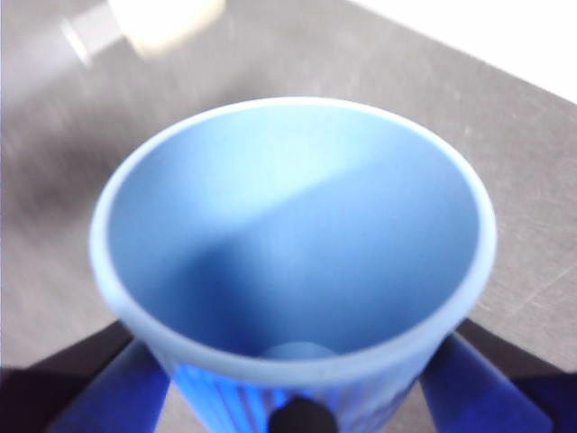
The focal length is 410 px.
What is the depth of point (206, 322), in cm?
12.9
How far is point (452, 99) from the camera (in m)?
0.586
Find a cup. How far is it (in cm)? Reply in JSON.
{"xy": [293, 248], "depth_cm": 13.6}
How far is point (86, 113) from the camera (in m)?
0.428
